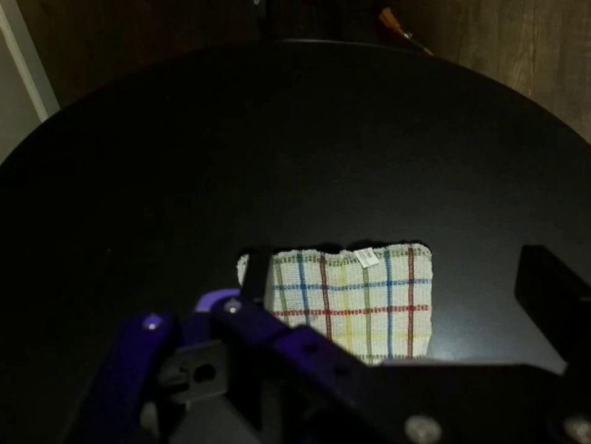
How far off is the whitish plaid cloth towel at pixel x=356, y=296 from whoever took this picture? 608mm
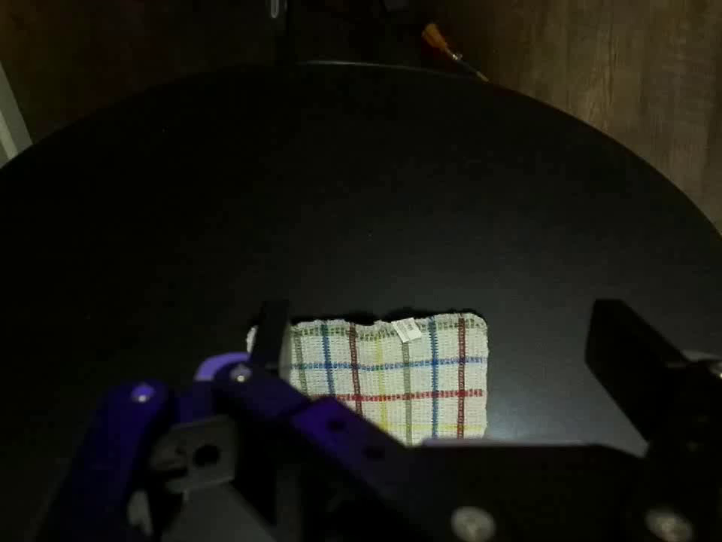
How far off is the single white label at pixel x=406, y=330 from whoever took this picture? 575mm
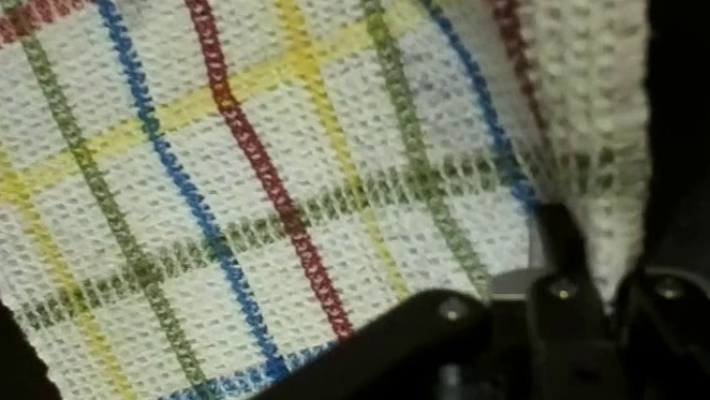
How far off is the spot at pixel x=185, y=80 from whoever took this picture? 214mm
